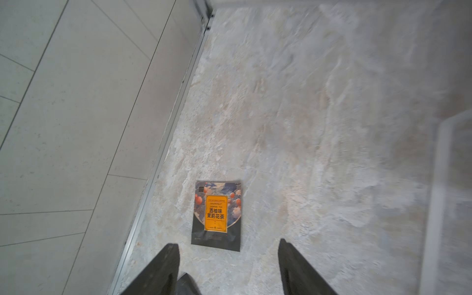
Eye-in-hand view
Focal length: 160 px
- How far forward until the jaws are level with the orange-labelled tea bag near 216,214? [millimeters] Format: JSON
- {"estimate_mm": 124}
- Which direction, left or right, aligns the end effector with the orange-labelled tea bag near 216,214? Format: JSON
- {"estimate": "left"}
